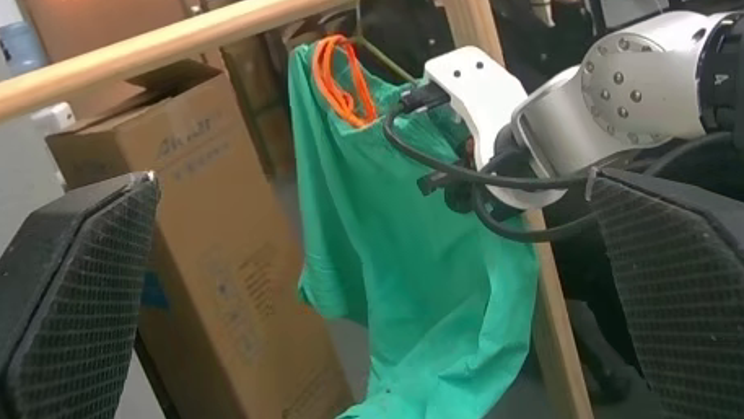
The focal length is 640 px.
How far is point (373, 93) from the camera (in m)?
0.530
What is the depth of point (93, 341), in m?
0.077
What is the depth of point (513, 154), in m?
0.352
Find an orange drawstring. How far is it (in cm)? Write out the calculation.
Pixel: (344, 103)
Opposite edges: (324, 38), (358, 128)
Size in pixels = √((358 - 324)² + (128 - 38)²) = 96 px
Real size ≈ 8.1 cm
Depth = focal length · real size / size in pixels = 640 · 8.1 / 96 = 54.0 cm
